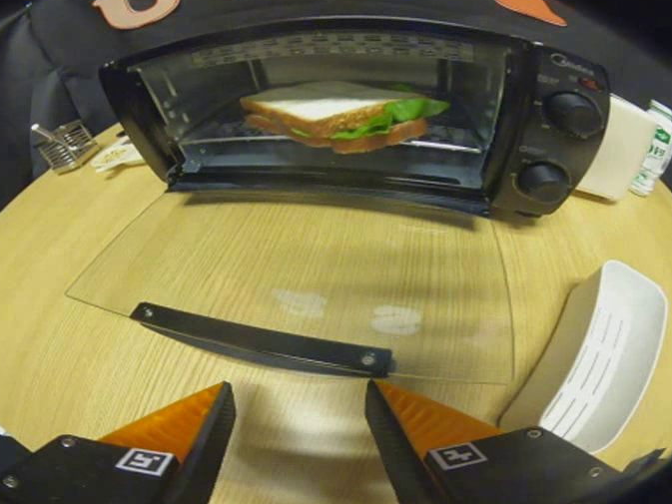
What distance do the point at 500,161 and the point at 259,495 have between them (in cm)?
30.0

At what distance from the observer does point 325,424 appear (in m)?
0.161

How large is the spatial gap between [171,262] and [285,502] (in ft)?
0.807

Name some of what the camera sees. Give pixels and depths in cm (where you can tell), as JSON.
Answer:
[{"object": "sandwich", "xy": [338, 118]}, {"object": "small wire rack", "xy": [67, 146]}, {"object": "white box", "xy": [615, 150]}, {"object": "wooden counter", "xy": [47, 325], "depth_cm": 22.4}, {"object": "white basket", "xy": [602, 348]}, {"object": "small bottle", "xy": [655, 150]}]

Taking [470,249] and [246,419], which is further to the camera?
[470,249]

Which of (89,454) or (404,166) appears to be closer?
(89,454)

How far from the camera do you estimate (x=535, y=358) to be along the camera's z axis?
18.0 centimetres

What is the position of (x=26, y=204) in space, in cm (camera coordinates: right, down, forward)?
(-67.3, -14.6, 47.4)

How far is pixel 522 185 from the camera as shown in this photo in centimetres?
22.0

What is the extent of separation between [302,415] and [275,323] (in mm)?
78

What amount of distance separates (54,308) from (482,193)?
43.2 centimetres

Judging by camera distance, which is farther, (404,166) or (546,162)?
(404,166)

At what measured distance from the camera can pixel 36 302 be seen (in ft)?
0.816

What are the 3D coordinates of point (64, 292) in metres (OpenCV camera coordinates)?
(-0.286, 0.044, 0.257)

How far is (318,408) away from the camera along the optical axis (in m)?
0.169

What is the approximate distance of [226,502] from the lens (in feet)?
0.403

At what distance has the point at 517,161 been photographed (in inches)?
8.16

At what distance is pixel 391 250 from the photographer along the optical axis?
0.865 feet
